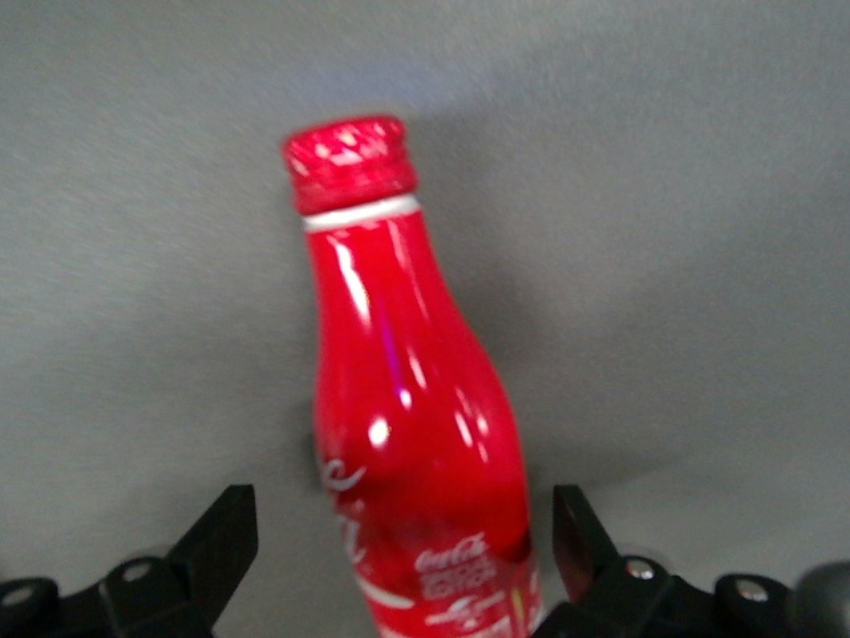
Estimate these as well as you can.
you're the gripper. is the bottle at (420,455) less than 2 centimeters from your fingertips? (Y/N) N
